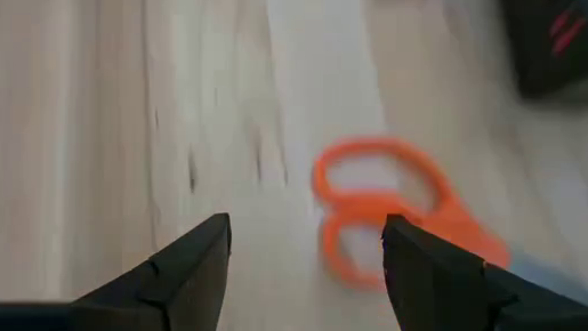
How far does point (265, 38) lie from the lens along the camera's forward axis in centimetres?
17.0

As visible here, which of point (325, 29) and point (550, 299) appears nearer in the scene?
point (550, 299)

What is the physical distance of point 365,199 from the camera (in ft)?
0.50

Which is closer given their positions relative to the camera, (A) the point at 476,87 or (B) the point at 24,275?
(B) the point at 24,275

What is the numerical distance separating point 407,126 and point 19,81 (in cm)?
16.9

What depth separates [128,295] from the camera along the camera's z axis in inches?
2.31

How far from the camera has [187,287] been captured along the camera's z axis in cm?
6.7

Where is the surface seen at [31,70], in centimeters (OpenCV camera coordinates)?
(-11.5, -4.2, 15.4)

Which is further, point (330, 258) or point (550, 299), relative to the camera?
point (330, 258)

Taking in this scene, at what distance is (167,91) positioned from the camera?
15.7cm

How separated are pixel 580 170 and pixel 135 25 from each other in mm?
207

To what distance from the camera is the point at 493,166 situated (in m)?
0.16

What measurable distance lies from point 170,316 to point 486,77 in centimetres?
17.2

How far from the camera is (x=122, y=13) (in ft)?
0.54

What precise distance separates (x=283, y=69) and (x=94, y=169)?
9.1 centimetres

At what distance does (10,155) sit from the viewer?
0.468 feet

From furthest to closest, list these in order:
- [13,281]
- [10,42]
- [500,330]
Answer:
[10,42]
[13,281]
[500,330]

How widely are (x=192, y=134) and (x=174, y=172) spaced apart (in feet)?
0.06

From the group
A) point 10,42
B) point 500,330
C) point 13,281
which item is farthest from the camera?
point 10,42

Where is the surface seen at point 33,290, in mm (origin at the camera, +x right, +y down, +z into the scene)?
(-97, 47, 130)

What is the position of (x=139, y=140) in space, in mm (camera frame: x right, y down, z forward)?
(-64, -10, 150)

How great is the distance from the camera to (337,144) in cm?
15.9

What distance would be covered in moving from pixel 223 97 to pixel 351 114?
5.6 centimetres
